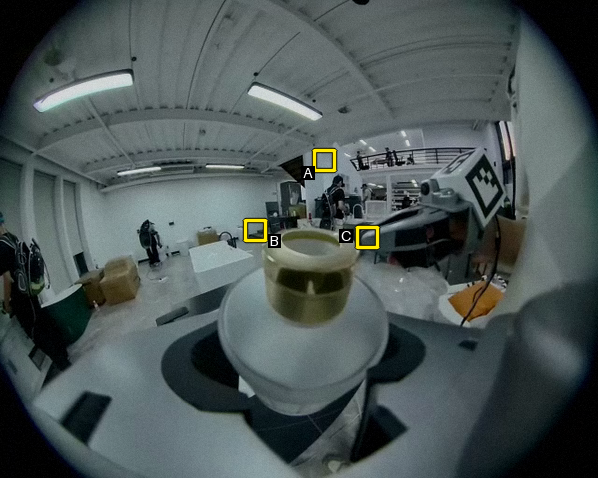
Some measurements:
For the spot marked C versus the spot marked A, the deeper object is the spot marked A.
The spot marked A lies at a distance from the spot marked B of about 4.2 meters.
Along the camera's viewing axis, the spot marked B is 6.1 meters out.
